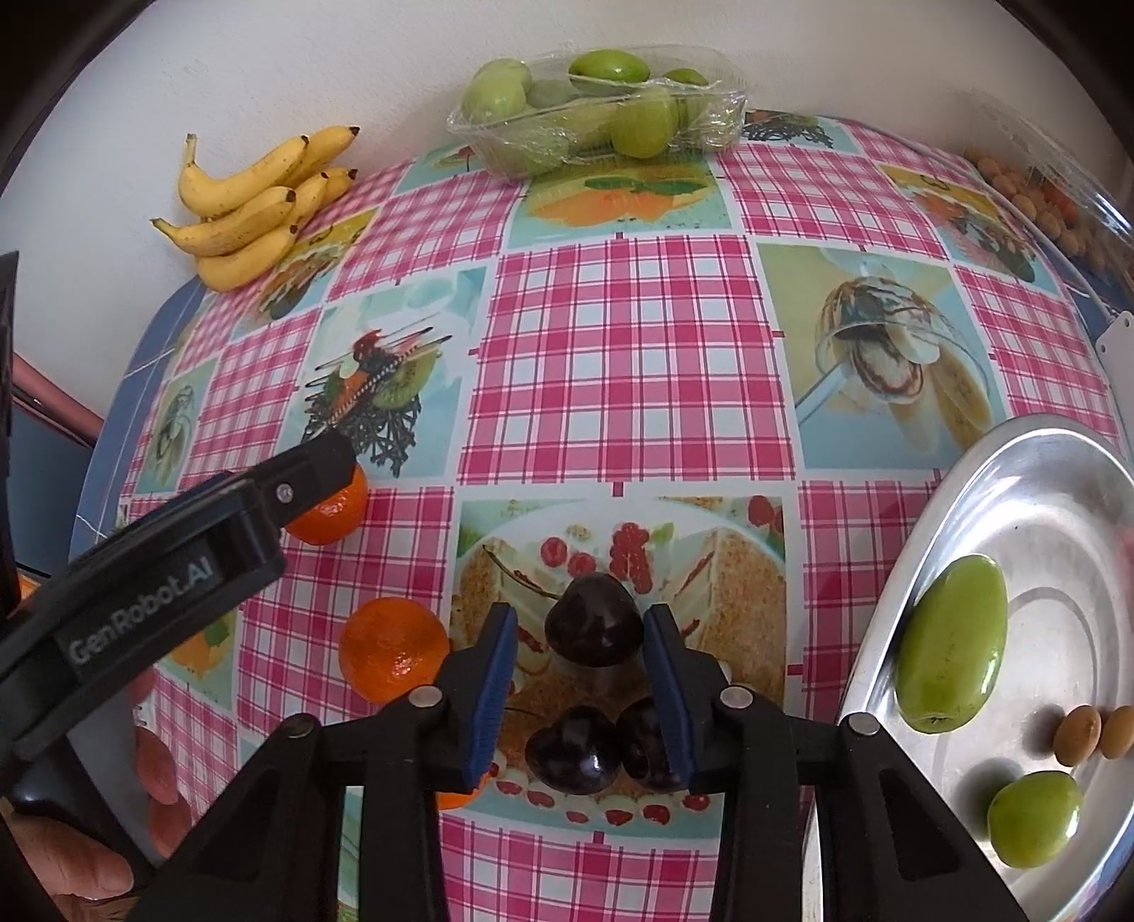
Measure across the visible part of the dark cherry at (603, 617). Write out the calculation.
Physical size ~ 2.8 cm
Edges: (570, 662), (625, 588)
Size in the image = sqrt((625 - 570)**2 + (662 - 588)**2) = 92 px
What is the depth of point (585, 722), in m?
0.111
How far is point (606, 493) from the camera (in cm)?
14.9
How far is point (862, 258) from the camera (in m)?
0.156
